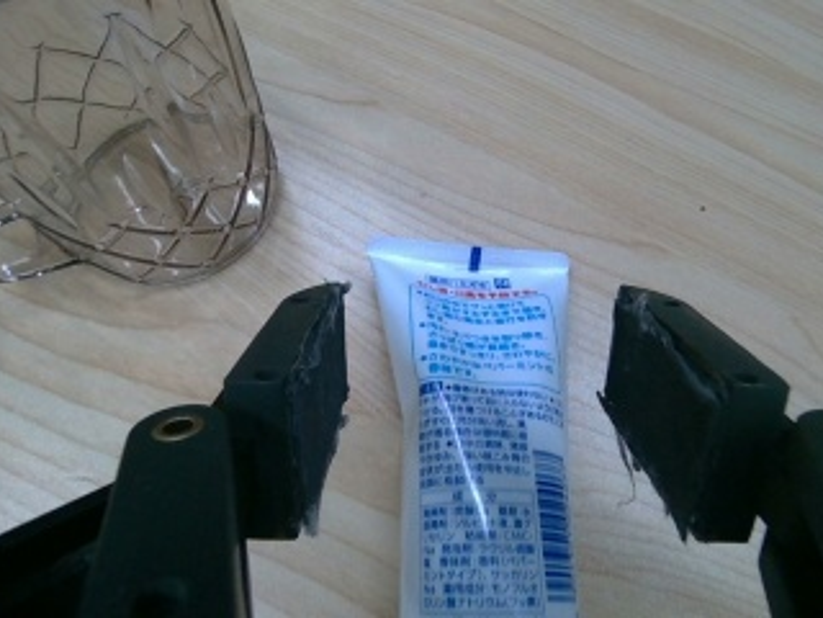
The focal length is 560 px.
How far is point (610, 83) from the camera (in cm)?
21.1
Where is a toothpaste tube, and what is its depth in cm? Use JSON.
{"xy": [469, 299], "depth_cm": 15.7}
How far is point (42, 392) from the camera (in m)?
0.160
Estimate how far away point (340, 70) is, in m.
0.209
